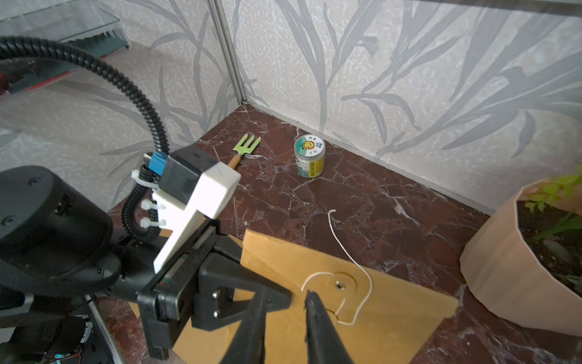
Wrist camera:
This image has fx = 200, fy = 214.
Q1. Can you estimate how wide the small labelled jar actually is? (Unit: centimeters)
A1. Approximately 7.7 centimetres

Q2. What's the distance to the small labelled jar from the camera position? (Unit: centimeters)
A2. Approximately 55.4 centimetres

